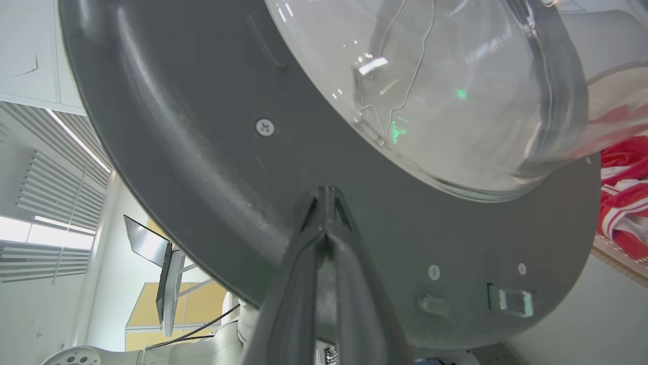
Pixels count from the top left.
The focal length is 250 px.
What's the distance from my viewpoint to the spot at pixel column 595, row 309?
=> Roughly 16.1 inches
